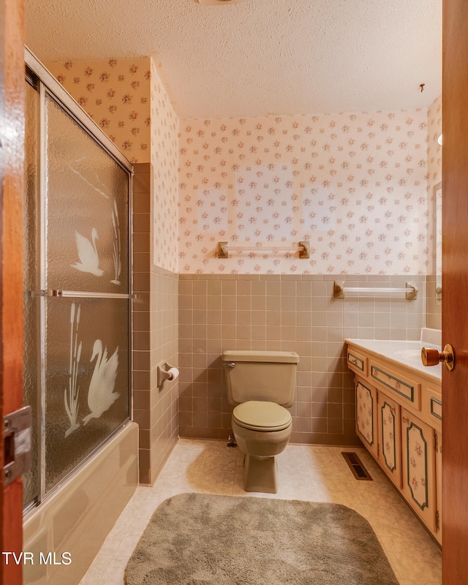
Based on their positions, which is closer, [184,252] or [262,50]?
[262,50]

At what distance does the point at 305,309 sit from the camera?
8.05ft

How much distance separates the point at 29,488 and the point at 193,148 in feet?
7.58

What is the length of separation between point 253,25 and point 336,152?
42.4 inches

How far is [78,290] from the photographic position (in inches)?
53.2

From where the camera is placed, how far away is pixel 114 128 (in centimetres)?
193

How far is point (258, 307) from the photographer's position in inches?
97.9

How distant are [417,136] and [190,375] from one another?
245 cm

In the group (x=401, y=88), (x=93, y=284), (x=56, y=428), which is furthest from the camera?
(x=401, y=88)

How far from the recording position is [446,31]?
2.79 feet

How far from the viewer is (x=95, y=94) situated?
6.39 ft

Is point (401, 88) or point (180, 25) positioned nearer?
point (180, 25)

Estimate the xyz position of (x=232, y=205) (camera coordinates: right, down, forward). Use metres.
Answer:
(-0.01, -0.67, 2.51)

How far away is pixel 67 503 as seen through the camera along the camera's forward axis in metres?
1.17

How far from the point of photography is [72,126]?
4.34 feet

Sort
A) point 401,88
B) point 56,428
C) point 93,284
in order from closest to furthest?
point 56,428 → point 93,284 → point 401,88

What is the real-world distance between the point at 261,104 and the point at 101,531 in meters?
2.67

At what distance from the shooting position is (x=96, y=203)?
151cm

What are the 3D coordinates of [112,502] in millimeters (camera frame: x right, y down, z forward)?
(-574, 988, 1544)

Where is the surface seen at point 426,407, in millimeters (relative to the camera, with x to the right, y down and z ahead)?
(791, 473, 1344)

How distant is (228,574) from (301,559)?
311mm

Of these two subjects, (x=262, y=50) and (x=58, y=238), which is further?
(x=262, y=50)

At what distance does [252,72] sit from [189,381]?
7.04 feet
